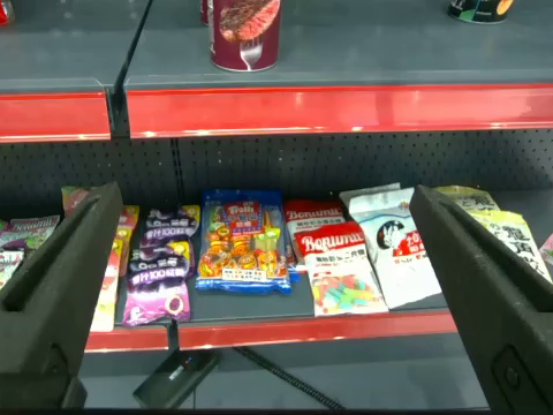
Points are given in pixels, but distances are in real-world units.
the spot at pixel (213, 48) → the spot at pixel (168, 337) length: 45.4 cm
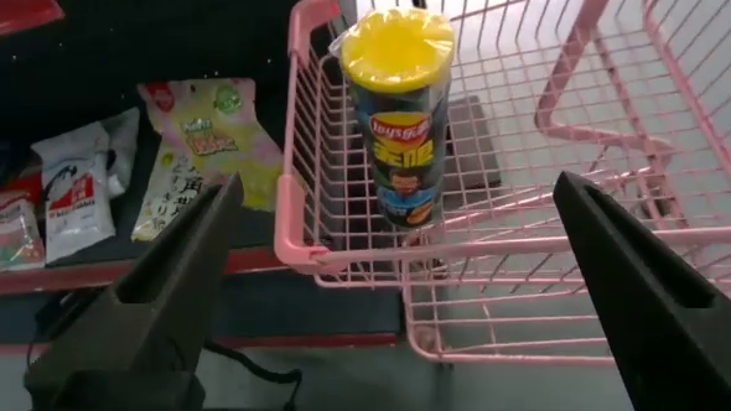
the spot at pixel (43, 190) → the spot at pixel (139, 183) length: 16.1 cm
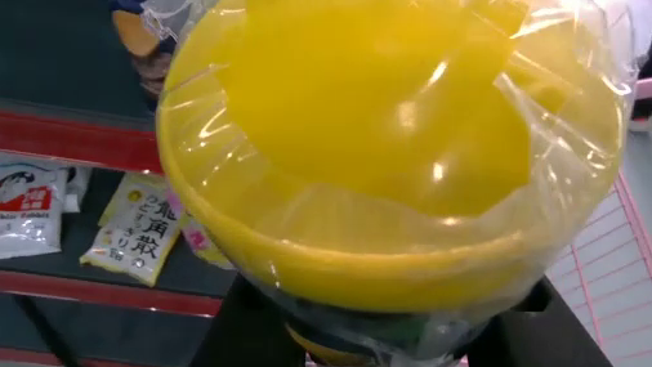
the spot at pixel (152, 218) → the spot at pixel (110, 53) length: 39.7 cm
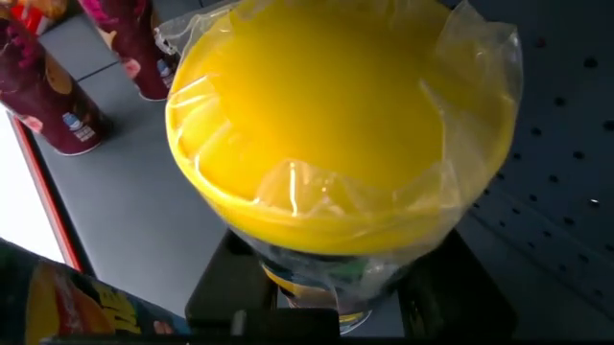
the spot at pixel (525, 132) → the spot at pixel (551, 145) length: 1.6 cm
